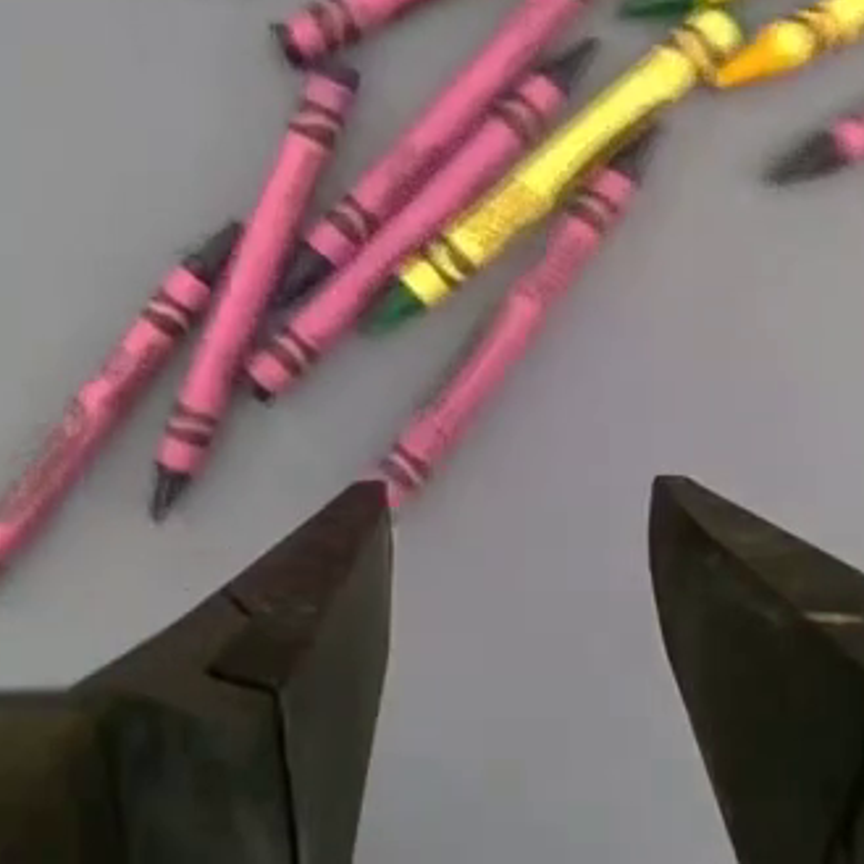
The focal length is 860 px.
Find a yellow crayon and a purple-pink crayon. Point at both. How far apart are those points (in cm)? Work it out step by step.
Yellow crayon: at (684, 61), depth ≈ 15.9 cm
Purple-pink crayon: at (332, 80), depth ≈ 15.3 cm
Offset across the image ≈ 6.5 cm
Depth offset = 15.9 − 15.3 = 0.6 cm
Total distance = √(offset across the image² + depth offset²) = √(6.5² + 0.6²) = 6.5 cm
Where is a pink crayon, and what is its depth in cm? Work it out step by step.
Location: (521, 119)
Edges: (253, 384), (594, 43)
Apparent size = √((594 − 253)² + (384 − 43)²) = 482 px
Actual size ≈ 9.0 cm
Distance from the camera = focal length × actual size / apparent size = 860 × 9.0 / 482 = 16.1 cm
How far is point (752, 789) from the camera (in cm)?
8.1
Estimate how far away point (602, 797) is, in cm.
18.1
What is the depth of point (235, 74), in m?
0.16
